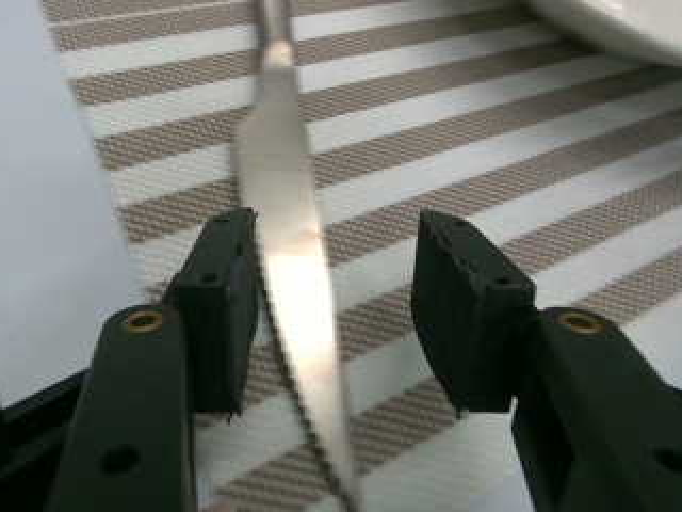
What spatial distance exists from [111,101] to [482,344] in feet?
0.379

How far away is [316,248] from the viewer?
119mm

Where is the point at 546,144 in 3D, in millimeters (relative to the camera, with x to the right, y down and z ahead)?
(68, -37, 160)

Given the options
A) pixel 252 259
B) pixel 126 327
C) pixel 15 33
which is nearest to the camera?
pixel 126 327

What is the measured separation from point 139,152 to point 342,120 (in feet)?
0.198

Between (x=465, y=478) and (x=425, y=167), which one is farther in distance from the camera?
(x=425, y=167)

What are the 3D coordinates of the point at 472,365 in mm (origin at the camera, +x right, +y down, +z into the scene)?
(21, 18, 78)

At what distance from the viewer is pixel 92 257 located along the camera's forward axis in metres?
0.105

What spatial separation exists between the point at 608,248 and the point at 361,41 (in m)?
0.104

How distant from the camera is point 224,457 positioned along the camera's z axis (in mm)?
93

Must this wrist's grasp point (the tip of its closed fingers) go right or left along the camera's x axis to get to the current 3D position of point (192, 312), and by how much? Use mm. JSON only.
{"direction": "left", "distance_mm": 20}

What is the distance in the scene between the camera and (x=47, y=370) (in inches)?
3.63

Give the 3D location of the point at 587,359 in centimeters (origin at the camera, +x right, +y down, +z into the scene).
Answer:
(3.4, 1.4, 6.6)

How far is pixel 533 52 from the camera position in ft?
0.597

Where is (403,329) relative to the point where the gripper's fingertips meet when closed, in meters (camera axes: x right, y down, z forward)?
(0.019, 0.023, 0.008)

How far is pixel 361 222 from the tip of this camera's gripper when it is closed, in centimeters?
2.2

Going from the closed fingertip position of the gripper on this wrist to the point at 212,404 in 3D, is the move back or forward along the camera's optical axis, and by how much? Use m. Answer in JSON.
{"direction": "back", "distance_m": 0.032}

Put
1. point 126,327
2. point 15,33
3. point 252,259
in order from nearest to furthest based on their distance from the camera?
1. point 126,327
2. point 252,259
3. point 15,33

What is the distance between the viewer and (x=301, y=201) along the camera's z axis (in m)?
0.125

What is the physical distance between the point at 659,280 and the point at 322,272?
0.103 metres

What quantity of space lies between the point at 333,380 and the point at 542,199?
8.9 cm

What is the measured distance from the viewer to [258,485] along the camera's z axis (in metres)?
0.092

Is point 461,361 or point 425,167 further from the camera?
point 425,167

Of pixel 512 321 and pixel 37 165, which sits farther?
pixel 37 165

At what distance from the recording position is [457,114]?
0.156 meters

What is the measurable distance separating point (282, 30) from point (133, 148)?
0.066m

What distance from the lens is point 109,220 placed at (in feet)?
0.361
